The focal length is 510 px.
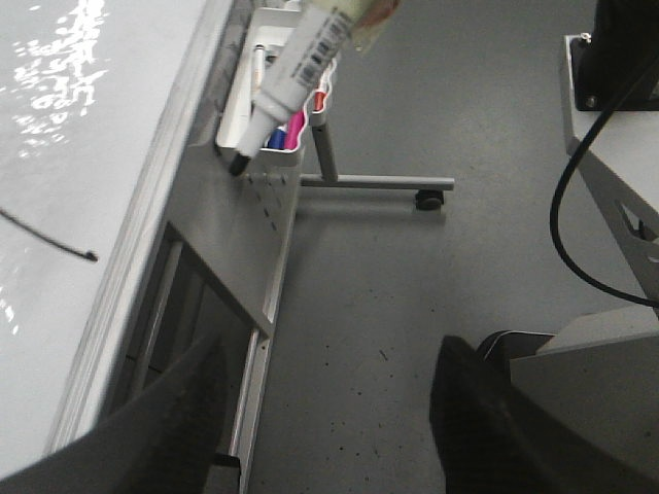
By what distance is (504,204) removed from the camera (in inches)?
47.22

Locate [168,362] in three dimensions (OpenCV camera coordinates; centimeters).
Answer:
(-13.5, 11.4, 42.6)

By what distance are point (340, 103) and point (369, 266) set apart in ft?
1.619

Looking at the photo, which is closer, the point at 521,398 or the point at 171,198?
the point at 521,398

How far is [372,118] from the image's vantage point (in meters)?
1.357

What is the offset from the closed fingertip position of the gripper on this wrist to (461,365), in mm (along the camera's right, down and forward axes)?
(25, -7, -20)

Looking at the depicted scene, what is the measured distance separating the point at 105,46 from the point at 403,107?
112.0cm

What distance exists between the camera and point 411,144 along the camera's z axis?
51.30 inches

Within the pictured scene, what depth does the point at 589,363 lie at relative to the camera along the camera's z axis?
0.614m

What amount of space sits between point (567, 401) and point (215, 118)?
0.549 m

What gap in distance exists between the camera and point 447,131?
4.298 ft

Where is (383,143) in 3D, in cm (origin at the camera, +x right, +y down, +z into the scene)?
(13.8, -21.5, 131.4)

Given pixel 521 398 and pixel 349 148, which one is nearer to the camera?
pixel 521 398

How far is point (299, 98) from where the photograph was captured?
15.4 cm

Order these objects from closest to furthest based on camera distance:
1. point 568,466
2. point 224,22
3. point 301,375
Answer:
point 568,466, point 224,22, point 301,375

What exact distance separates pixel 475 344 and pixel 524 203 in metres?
0.365

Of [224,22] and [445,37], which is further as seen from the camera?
[445,37]

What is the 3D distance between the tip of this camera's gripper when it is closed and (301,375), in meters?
0.982

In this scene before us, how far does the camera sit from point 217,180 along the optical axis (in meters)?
0.506

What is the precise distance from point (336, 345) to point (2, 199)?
34.94 inches

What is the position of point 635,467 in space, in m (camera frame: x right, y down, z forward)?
(0.303, 0.239, 0.507)

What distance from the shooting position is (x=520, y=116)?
130.8 centimetres

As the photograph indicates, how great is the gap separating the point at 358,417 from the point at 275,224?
1.620 feet

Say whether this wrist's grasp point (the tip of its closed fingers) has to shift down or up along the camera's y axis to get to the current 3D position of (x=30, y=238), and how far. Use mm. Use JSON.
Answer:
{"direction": "up", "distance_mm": 27}

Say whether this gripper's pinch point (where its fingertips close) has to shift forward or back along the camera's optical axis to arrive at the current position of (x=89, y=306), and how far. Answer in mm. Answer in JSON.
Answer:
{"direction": "forward", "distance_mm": 151}

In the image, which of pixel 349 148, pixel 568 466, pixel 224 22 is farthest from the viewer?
pixel 349 148

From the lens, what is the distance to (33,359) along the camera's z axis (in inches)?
9.59
